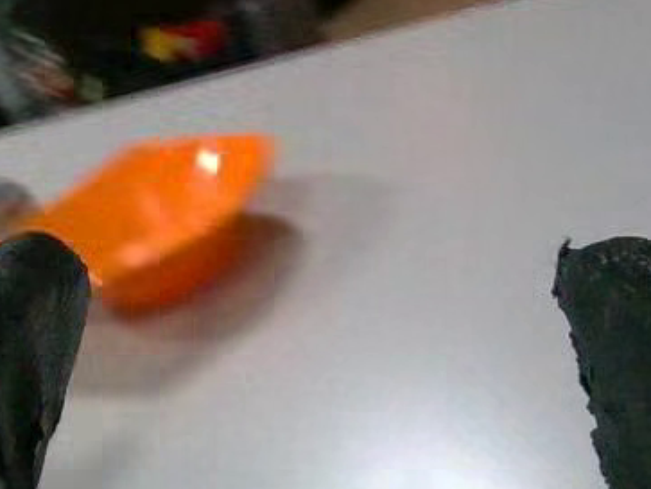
Which is closer to where the photo was taken from, the point at (149, 230) or the point at (616, 371)?
point at (616, 371)

Find the distance between the point at (164, 434) and the point at (616, 371). (in mm)
288

Camera-to-point at (26, 412) range? (in mm)
76

Find the depth of the point at (164, 434). (in mm)
347

How far is the point at (189, 357) from where the picture was taken? (in mm)
392

What's the range from the camera to the point at (40, 427)? (in mm)
81

